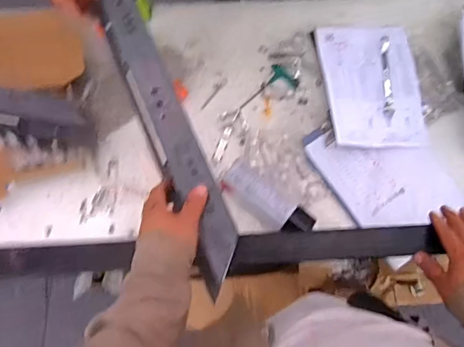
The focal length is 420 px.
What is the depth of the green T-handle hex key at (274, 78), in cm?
93.0
